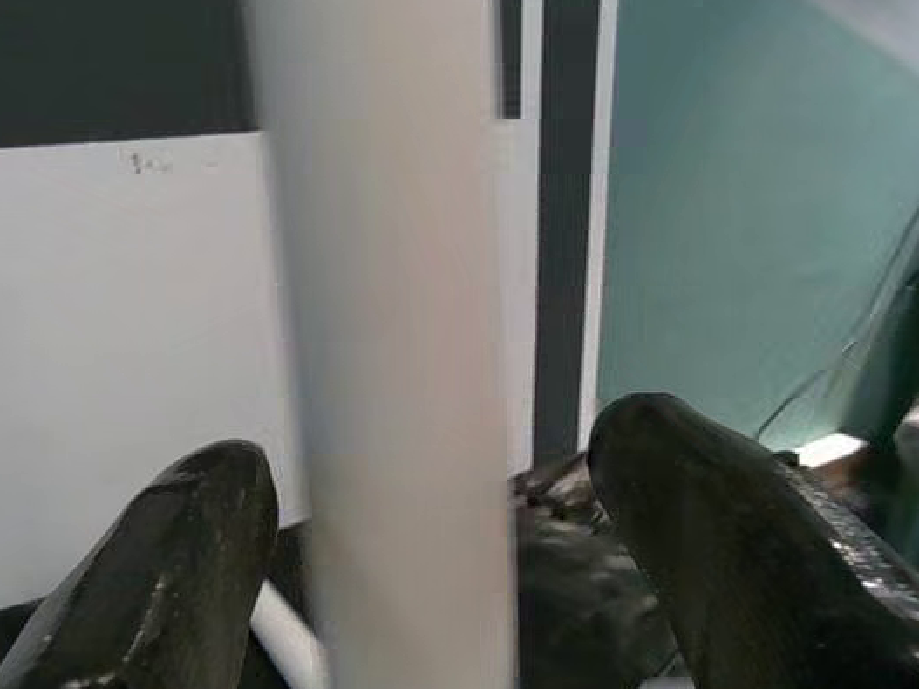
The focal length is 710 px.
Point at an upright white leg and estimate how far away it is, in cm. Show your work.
Pixel: (386, 337)
Edge pixels: (298, 373), (501, 362)
Apparent size = √((501 − 298)² + (373 − 362)²) = 203 px
Actual size ≈ 2.7 cm
Distance from the camera = focal length × actual size ÷ apparent size = 710 × 2.7 ÷ 203 = 9.4 cm
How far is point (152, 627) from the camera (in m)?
0.062
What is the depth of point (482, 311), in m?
0.088
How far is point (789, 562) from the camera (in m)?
0.064
